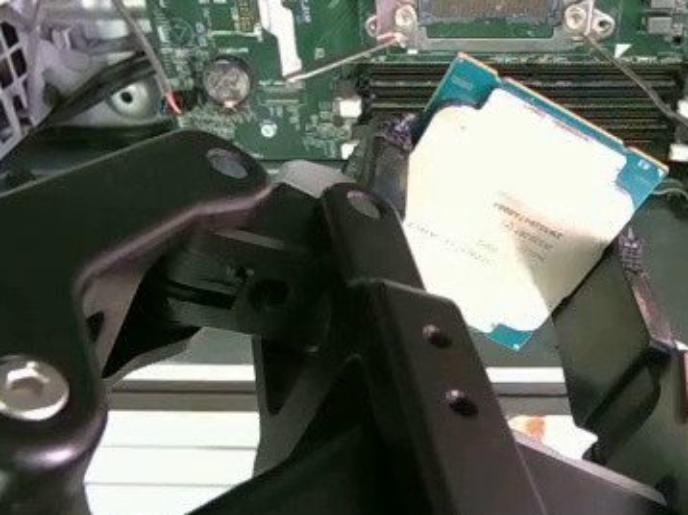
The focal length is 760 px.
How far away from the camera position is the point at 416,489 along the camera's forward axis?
0.071 meters

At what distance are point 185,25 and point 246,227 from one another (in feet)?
0.815

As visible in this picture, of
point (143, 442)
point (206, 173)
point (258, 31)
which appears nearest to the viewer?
point (206, 173)

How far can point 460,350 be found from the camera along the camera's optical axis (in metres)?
0.088

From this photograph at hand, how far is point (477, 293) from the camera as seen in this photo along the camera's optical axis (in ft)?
0.500

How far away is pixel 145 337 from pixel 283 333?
0.063ft

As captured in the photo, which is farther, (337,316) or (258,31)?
(258,31)

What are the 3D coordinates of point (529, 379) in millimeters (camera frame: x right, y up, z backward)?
(55, -36, -222)

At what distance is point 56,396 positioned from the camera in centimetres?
6.9

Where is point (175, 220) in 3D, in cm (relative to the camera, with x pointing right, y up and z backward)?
(-2.0, 0.5, -9.6)

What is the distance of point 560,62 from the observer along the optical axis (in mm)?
315

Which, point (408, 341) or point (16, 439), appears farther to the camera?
point (408, 341)

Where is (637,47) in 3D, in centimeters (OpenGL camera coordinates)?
(12.3, 8.8, -30.6)

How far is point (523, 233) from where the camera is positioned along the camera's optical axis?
0.482 feet

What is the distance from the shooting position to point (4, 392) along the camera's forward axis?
0.067 m

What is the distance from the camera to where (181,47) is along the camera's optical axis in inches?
13.28

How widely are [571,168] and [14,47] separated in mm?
289

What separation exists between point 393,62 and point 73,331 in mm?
270

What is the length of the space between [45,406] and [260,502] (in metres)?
0.020

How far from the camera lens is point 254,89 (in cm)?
34.3

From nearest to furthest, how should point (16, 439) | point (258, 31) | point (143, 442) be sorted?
1. point (16, 439)
2. point (143, 442)
3. point (258, 31)

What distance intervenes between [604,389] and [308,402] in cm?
5.7
